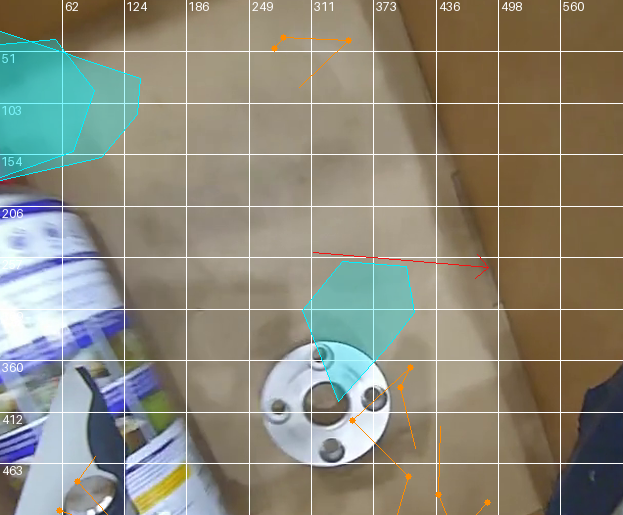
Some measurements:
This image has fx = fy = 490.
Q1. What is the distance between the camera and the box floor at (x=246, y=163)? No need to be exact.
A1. 224 millimetres

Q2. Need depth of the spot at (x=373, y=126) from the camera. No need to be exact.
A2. 225 millimetres

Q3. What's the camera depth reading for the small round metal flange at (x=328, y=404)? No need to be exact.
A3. 211 millimetres

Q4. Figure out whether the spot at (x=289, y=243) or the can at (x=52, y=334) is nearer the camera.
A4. the can at (x=52, y=334)

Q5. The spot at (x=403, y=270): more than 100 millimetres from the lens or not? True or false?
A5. true

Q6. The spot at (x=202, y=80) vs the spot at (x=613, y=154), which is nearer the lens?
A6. the spot at (x=613, y=154)

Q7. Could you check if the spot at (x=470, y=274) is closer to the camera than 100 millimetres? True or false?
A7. false

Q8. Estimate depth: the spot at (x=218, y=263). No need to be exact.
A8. 223 millimetres

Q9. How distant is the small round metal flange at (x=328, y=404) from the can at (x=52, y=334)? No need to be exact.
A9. 111 millimetres

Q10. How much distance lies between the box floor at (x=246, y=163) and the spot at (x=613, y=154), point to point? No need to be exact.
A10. 147 millimetres

